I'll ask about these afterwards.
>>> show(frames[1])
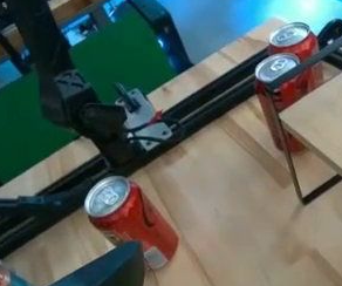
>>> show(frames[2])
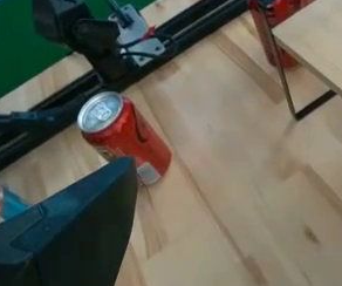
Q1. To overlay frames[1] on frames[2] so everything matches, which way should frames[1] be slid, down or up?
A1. up

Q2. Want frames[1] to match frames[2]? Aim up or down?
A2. down

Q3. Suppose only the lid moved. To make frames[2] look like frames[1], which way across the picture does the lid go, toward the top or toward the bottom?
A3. toward the bottom

